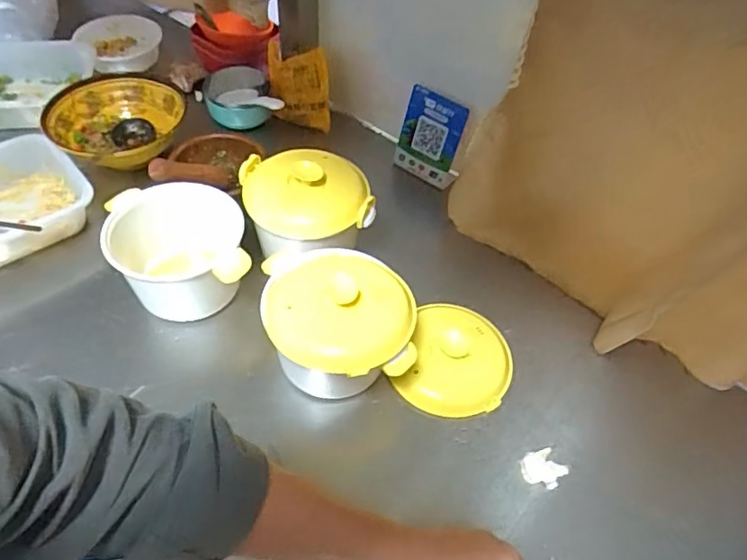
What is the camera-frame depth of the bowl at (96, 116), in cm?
91.2
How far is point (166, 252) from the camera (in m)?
0.685
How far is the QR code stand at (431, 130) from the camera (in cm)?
92.4
